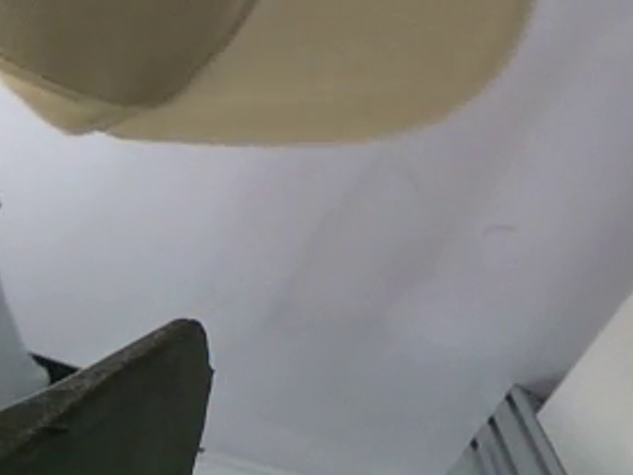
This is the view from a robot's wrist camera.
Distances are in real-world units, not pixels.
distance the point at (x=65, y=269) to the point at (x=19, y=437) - 76.4 cm
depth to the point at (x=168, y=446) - 13.4 cm
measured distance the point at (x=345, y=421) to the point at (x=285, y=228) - 20.7 cm
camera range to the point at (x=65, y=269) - 84.3 cm
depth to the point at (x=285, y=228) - 83.7 cm
